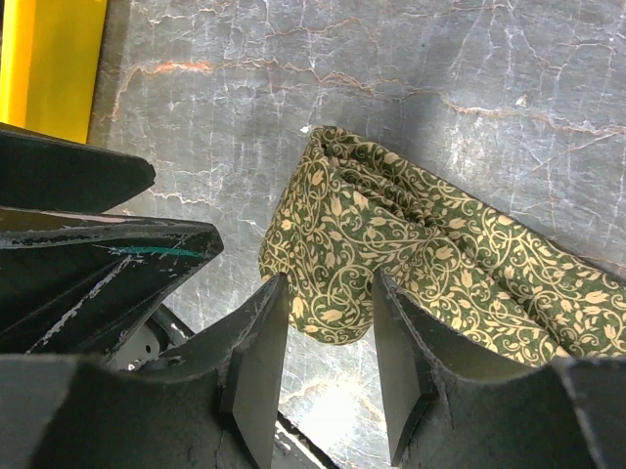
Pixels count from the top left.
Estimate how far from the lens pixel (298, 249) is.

Roughly 17.2 cm.

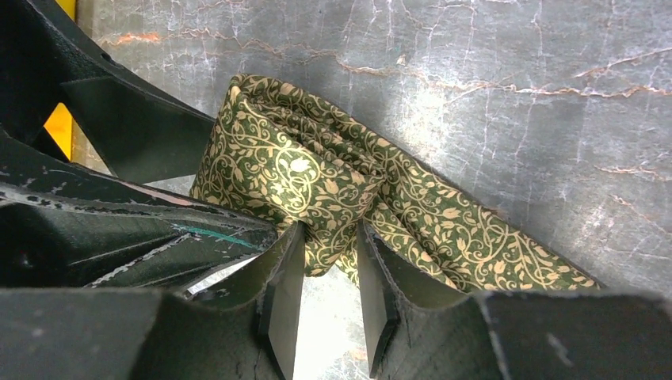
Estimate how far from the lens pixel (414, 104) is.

Roughly 15.2 cm.

